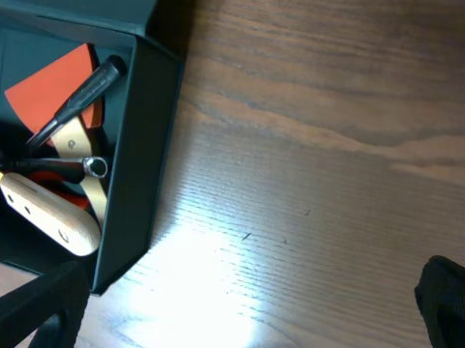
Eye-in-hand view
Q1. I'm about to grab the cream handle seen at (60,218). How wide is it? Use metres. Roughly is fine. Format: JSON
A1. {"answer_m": 0.03}

